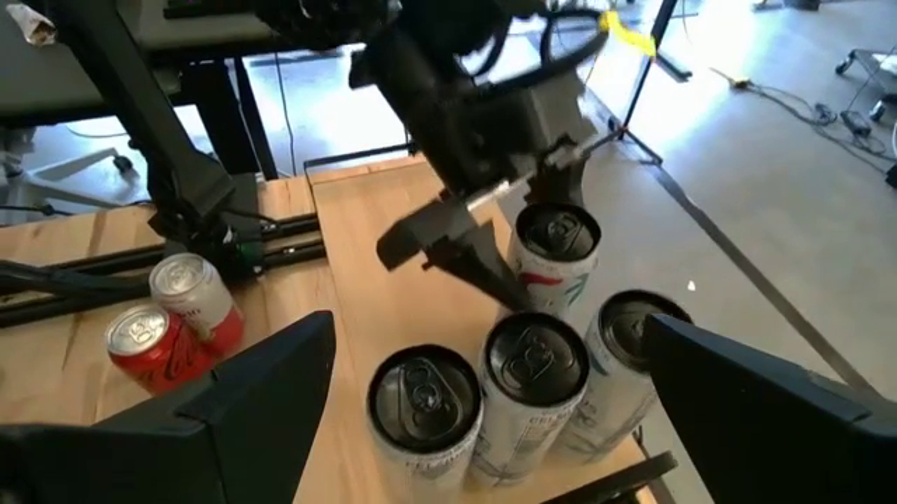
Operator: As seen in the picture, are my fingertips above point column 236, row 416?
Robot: yes
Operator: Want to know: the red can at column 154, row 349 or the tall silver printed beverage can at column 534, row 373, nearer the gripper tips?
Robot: tall silver printed beverage can
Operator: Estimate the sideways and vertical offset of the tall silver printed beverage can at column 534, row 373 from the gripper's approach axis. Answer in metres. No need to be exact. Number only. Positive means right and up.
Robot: (0.03, -0.08)
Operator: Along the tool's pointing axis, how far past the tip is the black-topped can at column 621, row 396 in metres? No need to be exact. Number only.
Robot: 0.10
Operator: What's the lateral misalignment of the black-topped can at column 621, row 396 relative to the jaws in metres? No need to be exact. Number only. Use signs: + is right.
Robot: 0.08
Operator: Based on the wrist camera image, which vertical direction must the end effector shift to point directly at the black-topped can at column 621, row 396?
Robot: down
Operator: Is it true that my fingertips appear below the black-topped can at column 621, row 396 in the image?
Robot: no
